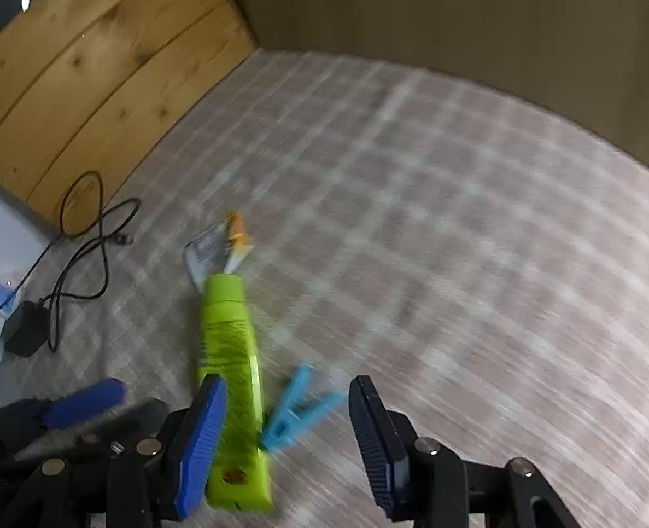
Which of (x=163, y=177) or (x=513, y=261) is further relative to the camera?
(x=163, y=177)

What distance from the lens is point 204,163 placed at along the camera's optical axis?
11.84 inches

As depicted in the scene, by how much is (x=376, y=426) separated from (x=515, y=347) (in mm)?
125

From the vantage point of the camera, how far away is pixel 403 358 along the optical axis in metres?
0.179

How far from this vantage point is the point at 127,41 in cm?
26.7

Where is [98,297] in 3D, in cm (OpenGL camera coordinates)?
(-21.1, -2.8, -26.6)

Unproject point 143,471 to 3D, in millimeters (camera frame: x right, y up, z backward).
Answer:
(-39, -45, -56)

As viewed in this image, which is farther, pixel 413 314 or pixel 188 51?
pixel 188 51

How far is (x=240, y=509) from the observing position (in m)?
0.154

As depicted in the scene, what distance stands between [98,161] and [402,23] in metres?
0.346

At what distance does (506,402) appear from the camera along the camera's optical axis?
0.499ft

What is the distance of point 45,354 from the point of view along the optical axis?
0.844ft

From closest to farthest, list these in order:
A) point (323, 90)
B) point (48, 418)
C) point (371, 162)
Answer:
1. point (48, 418)
2. point (371, 162)
3. point (323, 90)

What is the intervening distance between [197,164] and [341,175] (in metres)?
0.151

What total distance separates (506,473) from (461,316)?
4.89 inches

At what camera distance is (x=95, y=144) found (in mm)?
293

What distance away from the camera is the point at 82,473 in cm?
5.3

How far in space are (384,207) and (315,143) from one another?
9.0 cm

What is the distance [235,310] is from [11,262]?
0.349m

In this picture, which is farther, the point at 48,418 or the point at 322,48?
the point at 322,48

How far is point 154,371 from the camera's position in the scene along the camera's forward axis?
0.707 ft

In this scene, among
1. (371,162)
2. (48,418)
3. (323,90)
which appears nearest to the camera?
(48,418)

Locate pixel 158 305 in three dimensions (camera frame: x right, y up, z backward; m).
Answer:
(-0.130, -0.031, -0.241)
